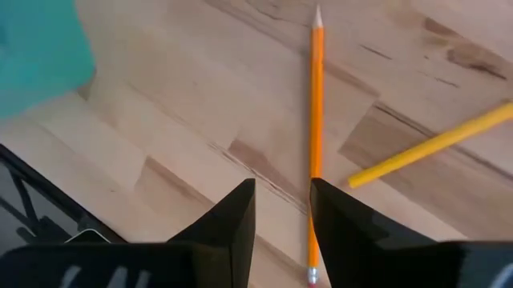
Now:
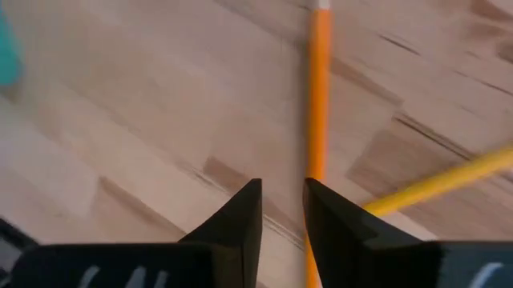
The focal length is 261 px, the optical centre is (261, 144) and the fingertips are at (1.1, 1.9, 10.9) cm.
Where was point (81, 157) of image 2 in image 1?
[133, 140]
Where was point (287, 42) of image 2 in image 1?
[294, 50]
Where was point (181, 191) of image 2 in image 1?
[210, 167]
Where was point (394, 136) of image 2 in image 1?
[375, 120]
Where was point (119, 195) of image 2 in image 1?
[161, 171]
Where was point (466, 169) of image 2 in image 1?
[430, 144]
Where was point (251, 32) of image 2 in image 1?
[267, 43]
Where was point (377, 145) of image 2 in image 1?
[362, 127]
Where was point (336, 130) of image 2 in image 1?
[331, 117]
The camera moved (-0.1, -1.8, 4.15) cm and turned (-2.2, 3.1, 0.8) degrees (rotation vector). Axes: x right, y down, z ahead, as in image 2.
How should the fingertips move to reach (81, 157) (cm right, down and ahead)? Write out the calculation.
In image 1: (133, 140)
Lens distortion: small
Without the rotation = (133, 140) rotated by (2.2, -3.1, -0.8) degrees = (115, 132)
Parallax in x = 115 − 81 = 34 px
Pixels from centre = 115 − 261 = -146 px
Depth = (focal length × move right − pixels from centre × move ahead) ÷ parallax = (261 × (-0.1) − (-146) × 4.15) ÷ 34 = (-26.1 − (-605.9)) ÷ 34 = 579.8 ÷ 34 = 17.1 cm
Right of the camera ≈ -12.0 cm
Down from the camera ≈ 0.9 cm
Offset = (right, down, depth) − fingertips = (-12.0, 0.9, 17.1) − (1.1, 1.9, 10.9) = (-13.1, -1.0, 6.2) cm
If I closed now, would that point be between the fingertips? no
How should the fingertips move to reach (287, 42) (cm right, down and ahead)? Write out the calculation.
In image 1: (294, 50)
Lens distortion: small
Without the rotation = (294, 50) rotated by (2.2, -3.1, -0.8) degrees = (279, 39)
Parallax in x = 279 − 287 = -8 px, too small to triangulate
Depth ≈ 11.8 cm
Right of the camera = (x − centre x) × depth ÷ focal length = (287 − 261) × 11.8 ÷ 261 = 1.2 cm
Down from the camera = (y − centre y) × depth ÷ focal length = (42 − 144) × 11.8 ÷ 261 = -4.6 cm
Offset = (right, down, depth) − fingertips = (1.2, -4.6, 11.8) − (1.1, 1.9, 10.9) = (0.1, -6.5, 0.9) cm
If I closed now, would that point be between the fingertips? no
